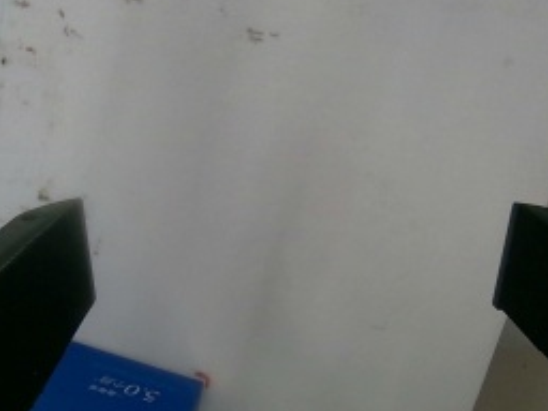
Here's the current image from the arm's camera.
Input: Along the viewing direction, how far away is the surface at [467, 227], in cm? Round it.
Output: 24
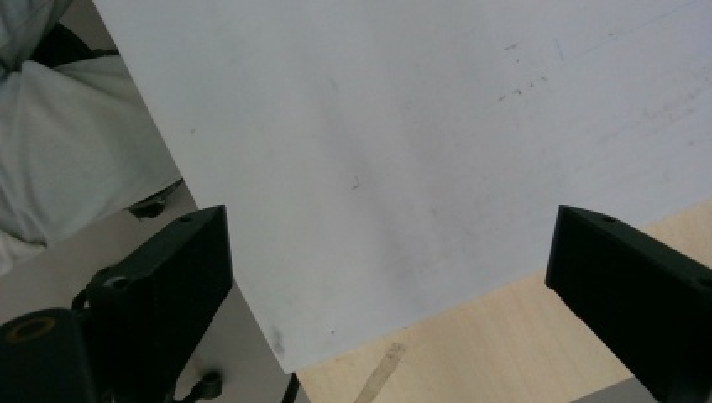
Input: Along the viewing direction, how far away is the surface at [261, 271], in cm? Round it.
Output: 24
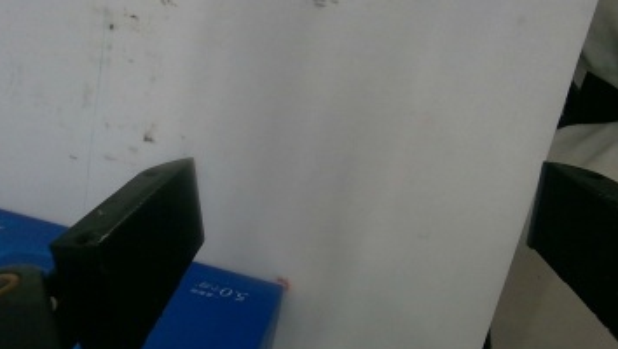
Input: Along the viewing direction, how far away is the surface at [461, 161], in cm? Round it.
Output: 24
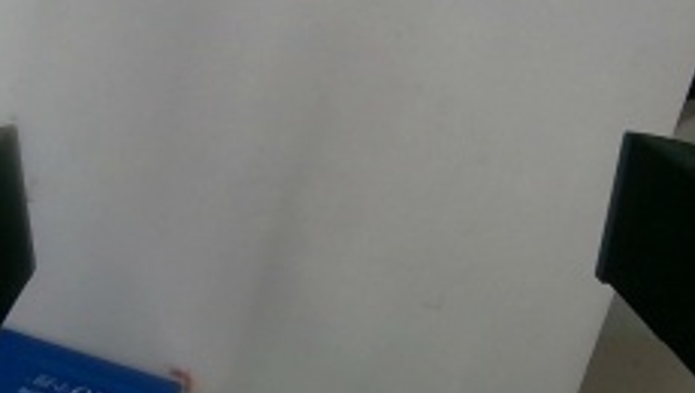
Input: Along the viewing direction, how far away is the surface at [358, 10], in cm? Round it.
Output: 23
